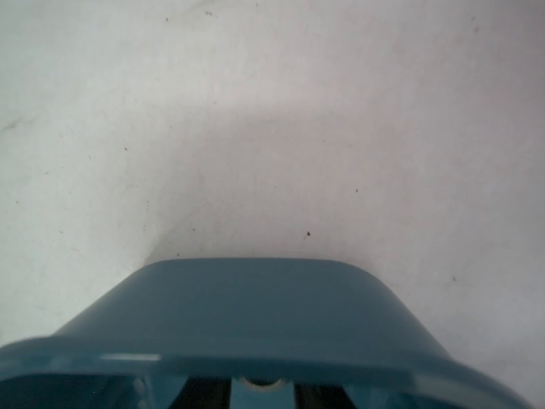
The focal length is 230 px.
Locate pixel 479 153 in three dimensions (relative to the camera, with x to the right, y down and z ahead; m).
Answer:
(0.081, -0.019, 0.092)

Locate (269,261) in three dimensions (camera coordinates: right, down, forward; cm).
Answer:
(-0.1, 2.4, 10.6)

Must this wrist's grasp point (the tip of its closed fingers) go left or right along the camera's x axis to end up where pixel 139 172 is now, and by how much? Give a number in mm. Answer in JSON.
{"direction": "left", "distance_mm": 57}

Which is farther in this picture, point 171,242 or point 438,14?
point 171,242

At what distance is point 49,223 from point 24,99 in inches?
2.06

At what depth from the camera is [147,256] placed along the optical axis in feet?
0.363

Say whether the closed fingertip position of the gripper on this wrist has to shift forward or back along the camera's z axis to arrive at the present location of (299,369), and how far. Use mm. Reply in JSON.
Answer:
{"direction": "back", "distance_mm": 51}

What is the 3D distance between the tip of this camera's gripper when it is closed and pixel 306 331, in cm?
4.4

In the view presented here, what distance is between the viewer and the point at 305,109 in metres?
0.091

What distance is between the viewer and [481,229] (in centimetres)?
9.9

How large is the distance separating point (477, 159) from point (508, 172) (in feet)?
0.044

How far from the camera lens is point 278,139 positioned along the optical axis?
9.4cm

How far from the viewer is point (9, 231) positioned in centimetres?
11.1

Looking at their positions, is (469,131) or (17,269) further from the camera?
(17,269)

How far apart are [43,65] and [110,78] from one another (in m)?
0.029

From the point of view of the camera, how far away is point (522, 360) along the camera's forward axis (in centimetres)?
11.3

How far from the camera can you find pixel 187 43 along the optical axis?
8.7 centimetres

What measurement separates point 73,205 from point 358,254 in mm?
135

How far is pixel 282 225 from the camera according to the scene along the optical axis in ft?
0.340

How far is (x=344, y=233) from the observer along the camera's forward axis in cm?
10.3

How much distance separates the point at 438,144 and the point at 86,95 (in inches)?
5.69

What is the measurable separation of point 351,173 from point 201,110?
2.61 inches

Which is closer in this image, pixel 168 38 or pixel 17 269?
pixel 168 38

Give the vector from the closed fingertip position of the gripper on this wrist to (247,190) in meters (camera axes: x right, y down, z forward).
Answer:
(-0.009, -0.056, 0.005)

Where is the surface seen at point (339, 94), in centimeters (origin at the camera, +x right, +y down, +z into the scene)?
(2.6, -4.0, 8.9)
